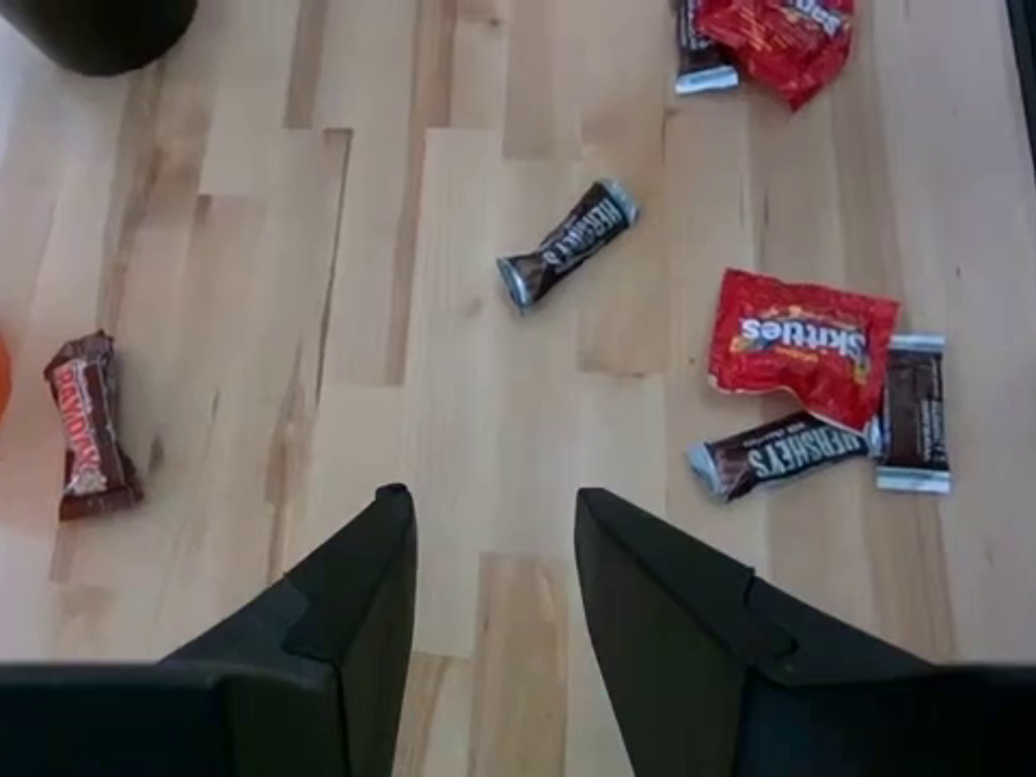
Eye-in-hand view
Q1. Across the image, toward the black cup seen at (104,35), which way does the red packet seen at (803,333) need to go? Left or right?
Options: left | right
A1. left

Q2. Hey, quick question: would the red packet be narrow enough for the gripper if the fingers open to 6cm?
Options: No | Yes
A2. No

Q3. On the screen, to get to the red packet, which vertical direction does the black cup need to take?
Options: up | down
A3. down

